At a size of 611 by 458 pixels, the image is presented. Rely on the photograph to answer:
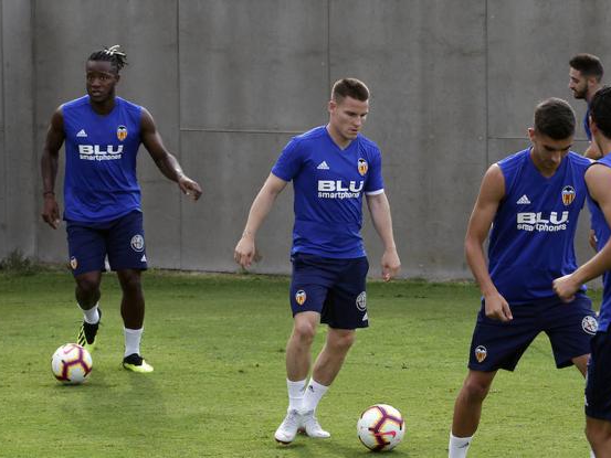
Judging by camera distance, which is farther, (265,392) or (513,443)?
(265,392)

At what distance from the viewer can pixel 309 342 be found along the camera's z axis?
15945 millimetres

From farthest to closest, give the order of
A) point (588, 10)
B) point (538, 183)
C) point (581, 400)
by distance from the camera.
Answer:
point (588, 10) → point (581, 400) → point (538, 183)

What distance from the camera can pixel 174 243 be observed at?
31.3m

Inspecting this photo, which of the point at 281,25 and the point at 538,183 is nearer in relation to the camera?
the point at 538,183

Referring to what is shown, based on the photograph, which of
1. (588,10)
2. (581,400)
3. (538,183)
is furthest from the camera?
(588,10)

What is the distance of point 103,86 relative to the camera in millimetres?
20566

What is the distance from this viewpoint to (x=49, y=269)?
31.9 m

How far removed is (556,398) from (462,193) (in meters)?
10.9

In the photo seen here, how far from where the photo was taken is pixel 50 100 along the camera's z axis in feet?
105

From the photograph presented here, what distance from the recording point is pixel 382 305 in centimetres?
2719

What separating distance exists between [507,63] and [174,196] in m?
4.47

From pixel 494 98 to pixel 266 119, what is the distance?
2754mm

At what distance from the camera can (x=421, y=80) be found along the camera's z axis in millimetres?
29528

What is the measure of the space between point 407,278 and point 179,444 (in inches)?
559

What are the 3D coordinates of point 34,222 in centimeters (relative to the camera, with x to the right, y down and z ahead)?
(-315, -8, 3216)

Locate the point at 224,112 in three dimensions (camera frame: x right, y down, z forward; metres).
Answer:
(-0.90, -1.30, 30.69)

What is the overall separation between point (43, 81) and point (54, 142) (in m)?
11.3

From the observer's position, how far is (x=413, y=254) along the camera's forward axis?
29.8 m

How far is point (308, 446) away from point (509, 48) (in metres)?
13.6

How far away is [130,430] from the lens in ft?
54.7

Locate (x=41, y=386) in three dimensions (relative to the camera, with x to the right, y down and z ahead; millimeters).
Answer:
(-1866, 1116, 19505)

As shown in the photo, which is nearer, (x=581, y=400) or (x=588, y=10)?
(x=581, y=400)
